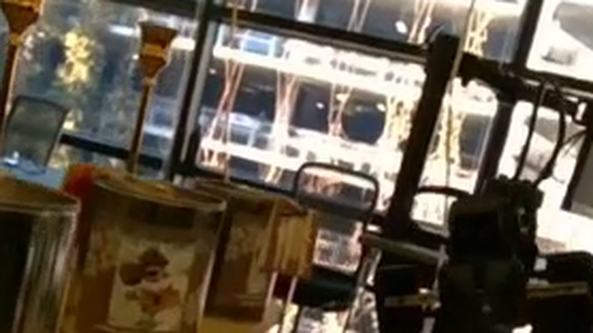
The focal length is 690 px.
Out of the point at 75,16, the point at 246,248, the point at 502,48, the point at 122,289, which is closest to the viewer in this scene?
the point at 122,289

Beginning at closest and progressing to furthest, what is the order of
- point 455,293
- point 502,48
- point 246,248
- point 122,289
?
point 122,289 < point 246,248 < point 455,293 < point 502,48

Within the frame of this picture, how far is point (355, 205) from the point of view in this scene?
11.969ft

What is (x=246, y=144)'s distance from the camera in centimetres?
378.9

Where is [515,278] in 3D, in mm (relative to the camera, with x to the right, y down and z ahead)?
(185, 96, 581)

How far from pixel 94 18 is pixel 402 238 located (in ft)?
10.22

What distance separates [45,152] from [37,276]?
343.2 centimetres

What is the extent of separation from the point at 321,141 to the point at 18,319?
348.4 centimetres

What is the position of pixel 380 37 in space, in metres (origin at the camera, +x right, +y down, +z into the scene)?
(0.431, -0.654, 3.666)

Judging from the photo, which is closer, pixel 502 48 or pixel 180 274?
pixel 180 274

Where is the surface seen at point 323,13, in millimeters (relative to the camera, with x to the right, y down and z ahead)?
(136, -786, 3729)

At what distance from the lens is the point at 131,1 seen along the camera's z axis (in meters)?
3.93

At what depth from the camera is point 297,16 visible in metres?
3.76

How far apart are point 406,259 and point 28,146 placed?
274.6 cm

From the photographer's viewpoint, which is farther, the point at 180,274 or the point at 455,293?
the point at 455,293

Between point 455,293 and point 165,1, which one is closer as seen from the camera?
point 455,293

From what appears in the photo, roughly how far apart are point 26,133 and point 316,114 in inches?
58.96

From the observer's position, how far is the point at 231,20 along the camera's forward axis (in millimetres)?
3832

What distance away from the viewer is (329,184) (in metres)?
3.67

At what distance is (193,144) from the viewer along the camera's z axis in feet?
12.64

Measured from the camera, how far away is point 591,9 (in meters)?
3.50

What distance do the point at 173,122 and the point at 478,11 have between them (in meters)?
1.71

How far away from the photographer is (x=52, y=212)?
9.54 inches
